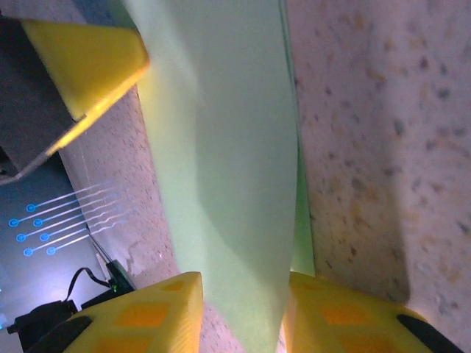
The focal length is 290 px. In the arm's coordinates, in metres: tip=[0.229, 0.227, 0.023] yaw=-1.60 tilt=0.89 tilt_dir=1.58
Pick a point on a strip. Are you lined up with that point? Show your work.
Strip: at (228, 147)
Going straight down, the gripper lands at: (275, 263)
Error right in the picture: about -0.023 m
Error up in the picture: about 0.037 m
Picture right, in the arm's axes = (cos(yaw), sin(yaw)) = (cos(-1.60), sin(-1.60)) = (-0.029, -1.000)
Picture up, in the arm's axes = (-sin(yaw), cos(yaw)) = (1.000, -0.029)
Move = error right * picture right + error up * picture up = -0.023 * (-0.029, -1.000) + 0.037 * (1.000, -0.029) = (0.038, 0.022) m
Target = tip + move = (0.229, 0.227) + (0.038, 0.022) = (0.267, 0.249) m
Length of the move = sqrt(0.038^2 + 0.022^2) = 0.044 m
Lined up (within 0.02 m)? 0.044 >= 0.02, so no
